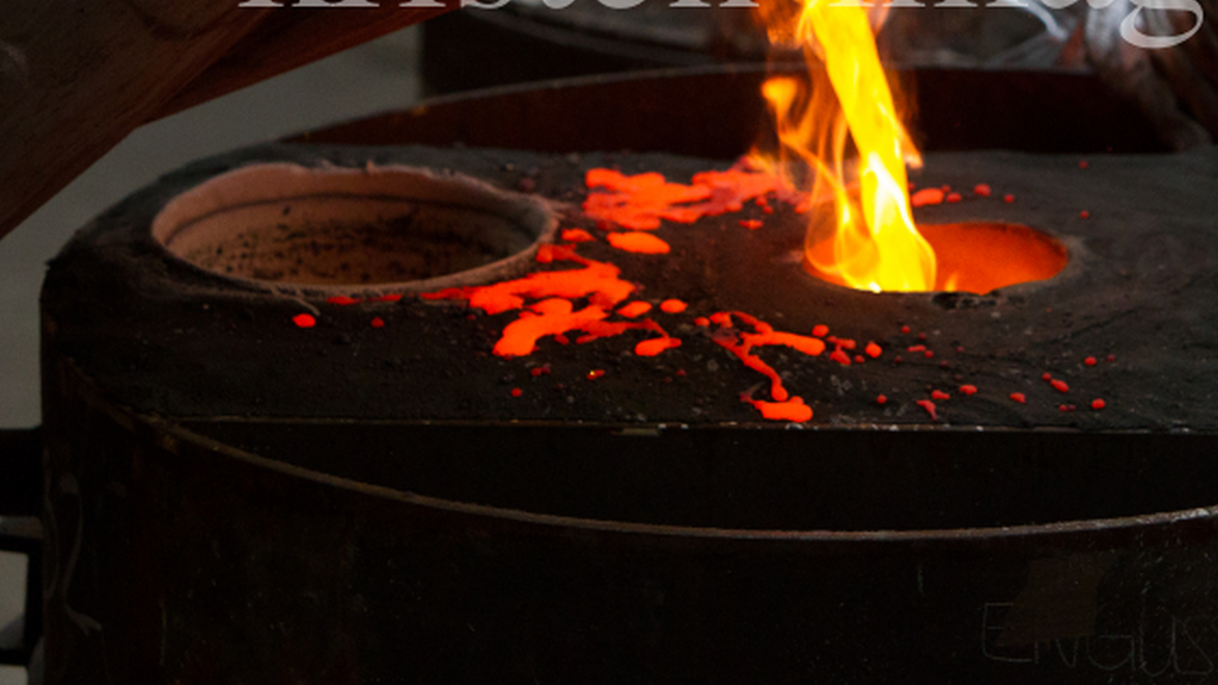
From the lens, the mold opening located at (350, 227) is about 181cm away.
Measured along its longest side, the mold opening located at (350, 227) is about 23cm.
